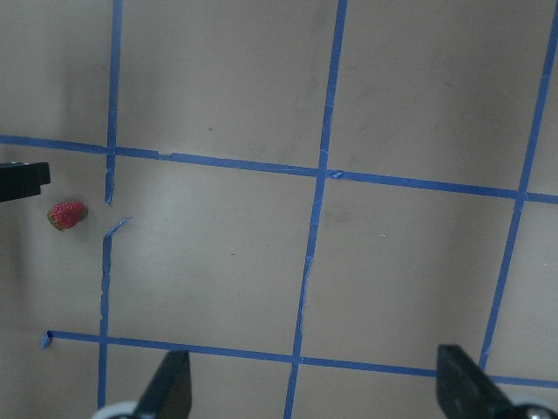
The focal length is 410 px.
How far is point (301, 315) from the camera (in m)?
0.503
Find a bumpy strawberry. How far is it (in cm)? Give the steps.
Pixel: (64, 214)
Endpoints: (61, 203), (73, 226)
Apparent size = √((73 − 61)² + (226 − 203)²) = 26 px
True size ≈ 2.9 cm
Distance = focal length × true size ÷ apparent size = 410 × 2.9 ÷ 26 = 45.7 cm
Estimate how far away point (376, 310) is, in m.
0.501
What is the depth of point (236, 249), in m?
0.487
